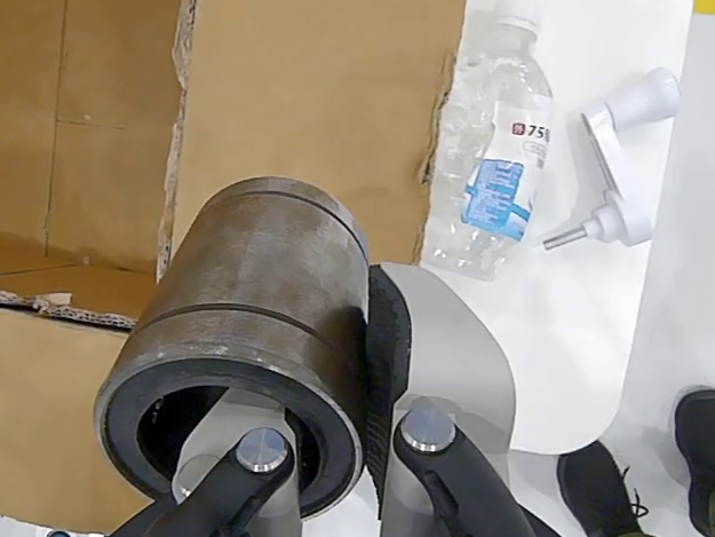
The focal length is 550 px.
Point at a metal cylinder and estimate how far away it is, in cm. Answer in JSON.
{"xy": [257, 302], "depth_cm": 10.4}
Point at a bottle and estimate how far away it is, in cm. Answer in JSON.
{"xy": [497, 113], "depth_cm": 34.9}
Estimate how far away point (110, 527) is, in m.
0.297
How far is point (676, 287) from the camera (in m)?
0.963
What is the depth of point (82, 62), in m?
0.417
